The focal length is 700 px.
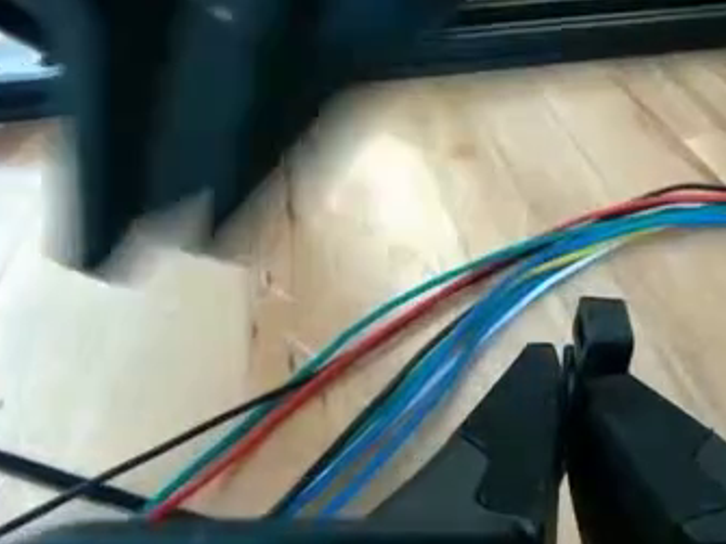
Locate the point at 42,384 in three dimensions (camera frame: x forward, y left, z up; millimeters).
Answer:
(228, 92, -33)

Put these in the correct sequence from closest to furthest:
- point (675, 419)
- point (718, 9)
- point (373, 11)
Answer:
point (675, 419)
point (373, 11)
point (718, 9)

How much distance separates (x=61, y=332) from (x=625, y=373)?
20.4cm

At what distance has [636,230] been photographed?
249 millimetres

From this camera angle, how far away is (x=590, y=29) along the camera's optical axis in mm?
388

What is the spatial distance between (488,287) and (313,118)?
0.346ft

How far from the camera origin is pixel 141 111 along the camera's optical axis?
0.175 metres

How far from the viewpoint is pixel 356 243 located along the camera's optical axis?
26.8cm

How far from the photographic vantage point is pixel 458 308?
230 millimetres

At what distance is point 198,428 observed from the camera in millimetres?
204

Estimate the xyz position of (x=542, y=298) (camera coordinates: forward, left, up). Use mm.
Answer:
(228, -60, -9)

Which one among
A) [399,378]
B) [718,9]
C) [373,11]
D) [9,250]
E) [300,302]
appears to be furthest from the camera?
[718,9]

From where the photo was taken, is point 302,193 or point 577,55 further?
point 577,55

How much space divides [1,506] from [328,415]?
0.265 ft

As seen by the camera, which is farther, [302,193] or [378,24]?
[302,193]

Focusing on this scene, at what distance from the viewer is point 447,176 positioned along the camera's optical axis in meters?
0.303

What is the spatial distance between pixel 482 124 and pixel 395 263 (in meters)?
0.121

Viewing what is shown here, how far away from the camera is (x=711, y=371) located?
19.1 centimetres

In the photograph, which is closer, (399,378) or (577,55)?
(399,378)

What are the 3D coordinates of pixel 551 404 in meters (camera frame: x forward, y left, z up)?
(0.080, -0.022, -0.015)

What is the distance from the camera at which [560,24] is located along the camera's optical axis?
394 millimetres

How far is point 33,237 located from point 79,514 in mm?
145

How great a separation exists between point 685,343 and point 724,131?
0.157 meters
